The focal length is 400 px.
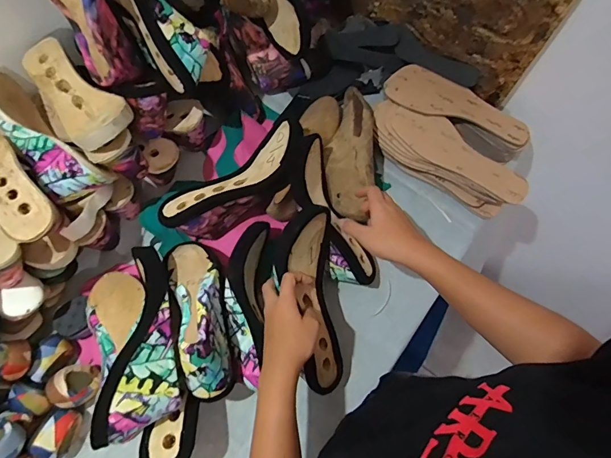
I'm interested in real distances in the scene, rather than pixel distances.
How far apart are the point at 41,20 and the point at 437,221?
26.90 inches

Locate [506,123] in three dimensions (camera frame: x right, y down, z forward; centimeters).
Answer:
(32.6, -17.2, 64.7)

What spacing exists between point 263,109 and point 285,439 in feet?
1.785

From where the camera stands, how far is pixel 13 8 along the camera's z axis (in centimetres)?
56.5

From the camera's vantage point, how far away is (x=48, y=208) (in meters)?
0.478

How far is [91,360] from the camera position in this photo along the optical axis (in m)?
0.577

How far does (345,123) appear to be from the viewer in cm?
67.0

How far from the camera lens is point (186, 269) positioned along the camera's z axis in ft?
1.811

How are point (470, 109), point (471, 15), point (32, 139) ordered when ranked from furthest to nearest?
point (470, 109), point (471, 15), point (32, 139)

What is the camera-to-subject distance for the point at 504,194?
613mm

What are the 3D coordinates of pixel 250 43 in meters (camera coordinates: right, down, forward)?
(-0.097, -0.328, 0.701)

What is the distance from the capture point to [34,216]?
1.544 feet

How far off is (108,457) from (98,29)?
0.557 meters

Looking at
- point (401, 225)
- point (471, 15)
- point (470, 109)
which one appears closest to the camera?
point (401, 225)

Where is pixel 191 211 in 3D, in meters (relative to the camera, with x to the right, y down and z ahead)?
(-0.165, -0.026, 0.574)

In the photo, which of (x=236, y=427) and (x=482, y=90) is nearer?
(x=236, y=427)

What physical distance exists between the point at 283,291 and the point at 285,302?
15mm

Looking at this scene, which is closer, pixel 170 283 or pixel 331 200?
pixel 170 283

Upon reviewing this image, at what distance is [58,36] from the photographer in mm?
558

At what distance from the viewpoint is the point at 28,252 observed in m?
0.527

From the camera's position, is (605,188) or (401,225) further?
(605,188)

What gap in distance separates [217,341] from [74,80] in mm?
402

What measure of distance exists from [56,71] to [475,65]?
635mm
